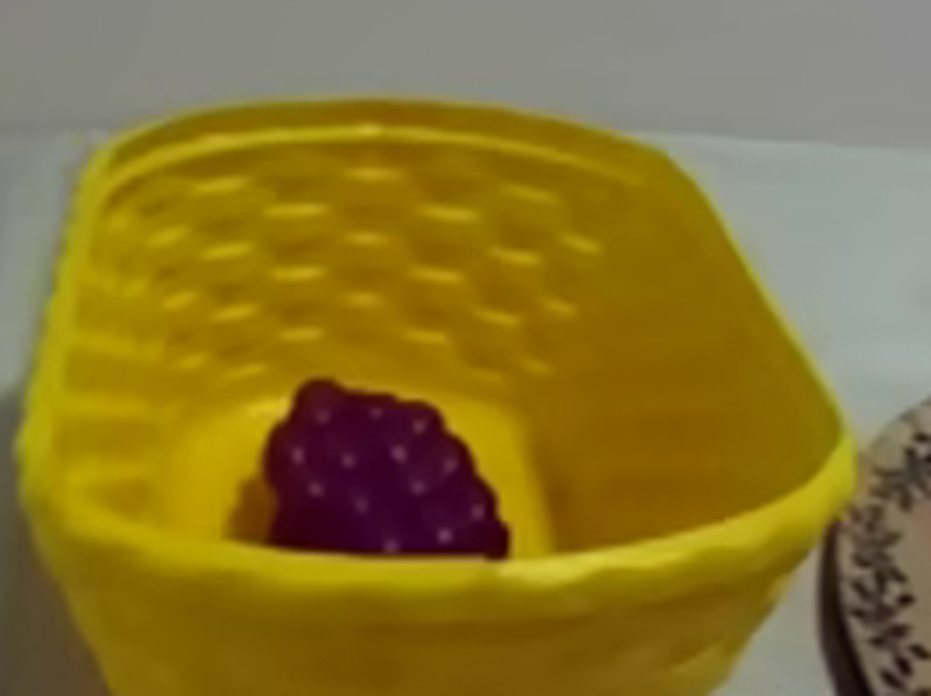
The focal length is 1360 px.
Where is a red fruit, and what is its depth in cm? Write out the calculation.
Location: (386, 494)
Edge pixels: (263, 464), (473, 470)
Size in pixels = √((473 - 263)² + (470 - 464)²) = 210 px
True size ≈ 6.1 cm
Distance from the camera = focal length · true size / size in pixels = 1360 · 6.1 / 210 = 39.5 cm
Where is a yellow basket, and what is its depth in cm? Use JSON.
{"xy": [467, 257], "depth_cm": 46.4}
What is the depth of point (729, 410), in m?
0.363
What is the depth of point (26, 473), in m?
0.279
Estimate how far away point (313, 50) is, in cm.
66.0
